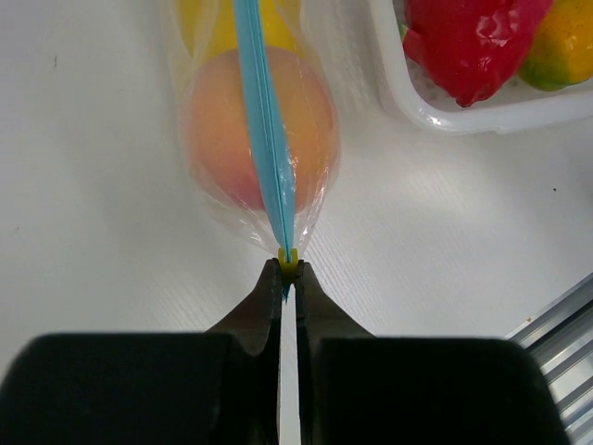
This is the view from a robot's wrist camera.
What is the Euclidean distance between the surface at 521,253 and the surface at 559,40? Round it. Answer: 0.17 m
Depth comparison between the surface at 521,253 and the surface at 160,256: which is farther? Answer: the surface at 521,253
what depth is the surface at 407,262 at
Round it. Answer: 0.31 m
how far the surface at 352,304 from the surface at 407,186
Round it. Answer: 0.11 m
